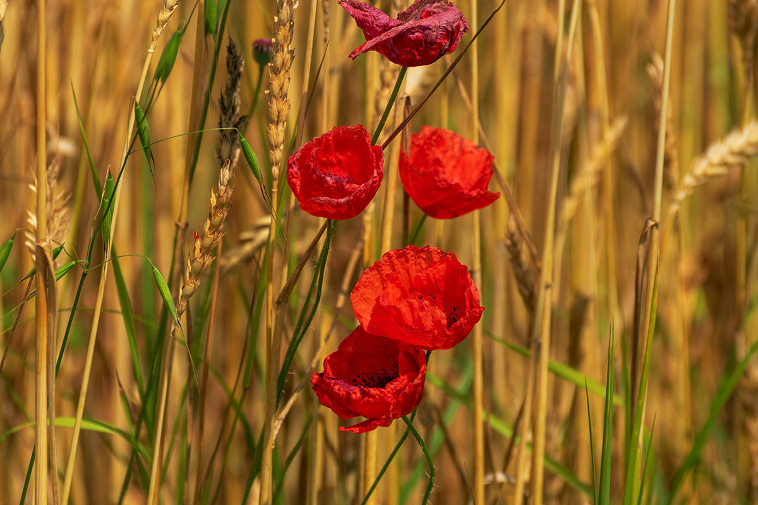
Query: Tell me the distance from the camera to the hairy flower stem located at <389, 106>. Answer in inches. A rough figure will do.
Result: 17 inches.
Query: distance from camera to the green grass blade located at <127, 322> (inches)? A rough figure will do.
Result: 20 inches.
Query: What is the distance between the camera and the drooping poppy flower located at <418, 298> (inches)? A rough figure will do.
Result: 17 inches.
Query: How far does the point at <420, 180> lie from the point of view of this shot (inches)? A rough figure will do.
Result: 19 inches.
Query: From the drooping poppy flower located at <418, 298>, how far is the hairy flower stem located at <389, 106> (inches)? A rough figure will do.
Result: 4 inches.
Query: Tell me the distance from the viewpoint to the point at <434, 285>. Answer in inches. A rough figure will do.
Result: 18 inches.
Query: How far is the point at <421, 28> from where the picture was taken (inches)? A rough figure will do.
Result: 16 inches.
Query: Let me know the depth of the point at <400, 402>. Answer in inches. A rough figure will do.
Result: 16 inches.
